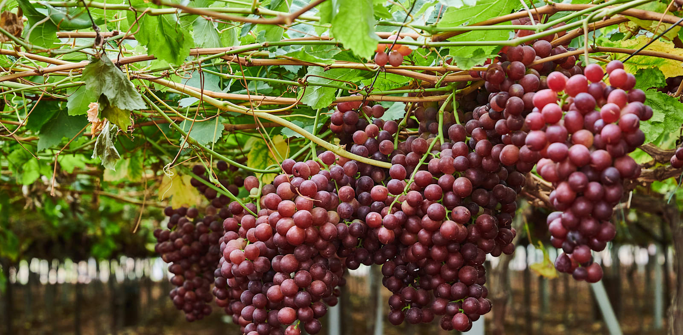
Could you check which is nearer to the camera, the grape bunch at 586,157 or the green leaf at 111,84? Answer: grape bunch
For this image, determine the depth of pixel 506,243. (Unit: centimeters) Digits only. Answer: 95.6
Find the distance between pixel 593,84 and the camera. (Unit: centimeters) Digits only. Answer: 71.6
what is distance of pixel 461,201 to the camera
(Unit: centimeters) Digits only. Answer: 89.7
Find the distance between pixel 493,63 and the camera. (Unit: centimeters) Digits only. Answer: 83.7
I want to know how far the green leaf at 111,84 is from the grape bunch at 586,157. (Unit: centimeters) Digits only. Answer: 57.2
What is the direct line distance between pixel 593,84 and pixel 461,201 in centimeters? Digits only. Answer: 24.6
